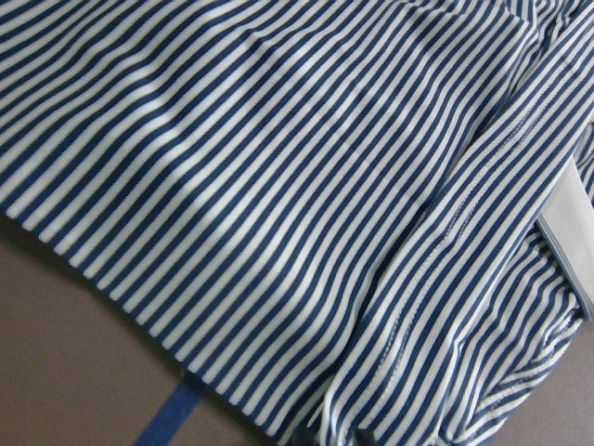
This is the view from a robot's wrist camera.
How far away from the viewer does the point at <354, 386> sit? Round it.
7 inches
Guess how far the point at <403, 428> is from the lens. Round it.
7 inches
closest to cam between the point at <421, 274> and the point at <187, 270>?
the point at <187, 270>
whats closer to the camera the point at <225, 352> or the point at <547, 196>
the point at <225, 352>
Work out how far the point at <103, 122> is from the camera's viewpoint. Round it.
7 inches
